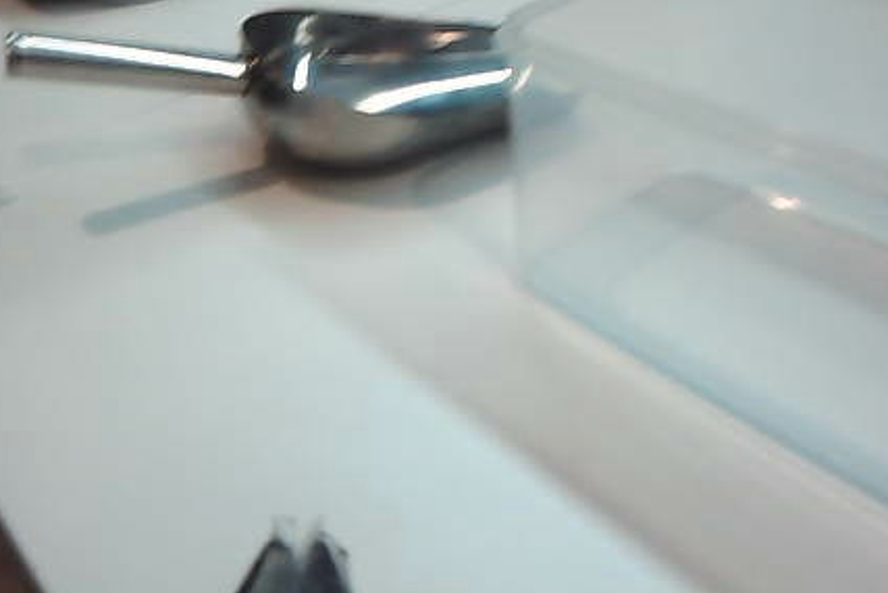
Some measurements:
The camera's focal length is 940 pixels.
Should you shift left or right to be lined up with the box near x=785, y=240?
right
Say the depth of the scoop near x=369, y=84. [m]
0.415
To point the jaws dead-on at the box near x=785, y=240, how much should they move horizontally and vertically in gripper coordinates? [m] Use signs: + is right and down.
(0.160, 0.125)
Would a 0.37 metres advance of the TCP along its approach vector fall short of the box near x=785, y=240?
no
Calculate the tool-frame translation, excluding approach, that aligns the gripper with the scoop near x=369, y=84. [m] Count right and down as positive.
(-0.003, 0.094)
